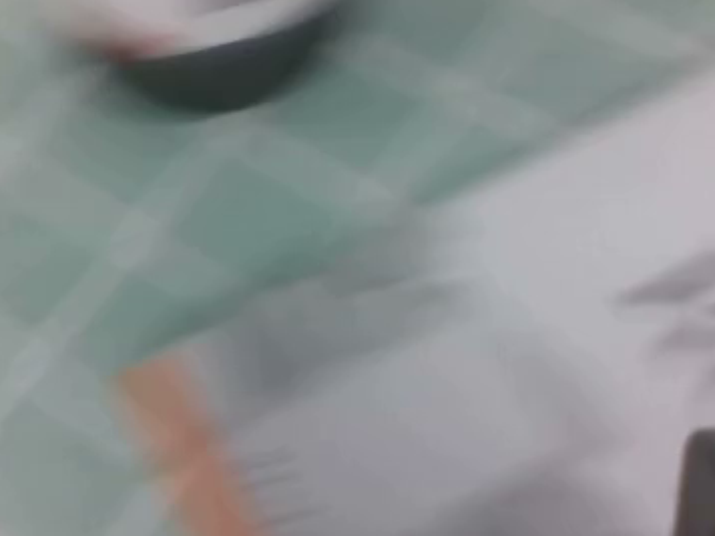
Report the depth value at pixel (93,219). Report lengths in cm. Around 29.4 centimeters.
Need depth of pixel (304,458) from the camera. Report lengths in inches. I'd say 10.3 inches.
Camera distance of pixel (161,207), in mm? Approximately 296 millimeters.
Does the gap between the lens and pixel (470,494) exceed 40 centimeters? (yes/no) no
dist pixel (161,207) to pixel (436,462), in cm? I get 9.3 centimeters.
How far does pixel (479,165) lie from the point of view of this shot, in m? I'd say 0.305 meters.
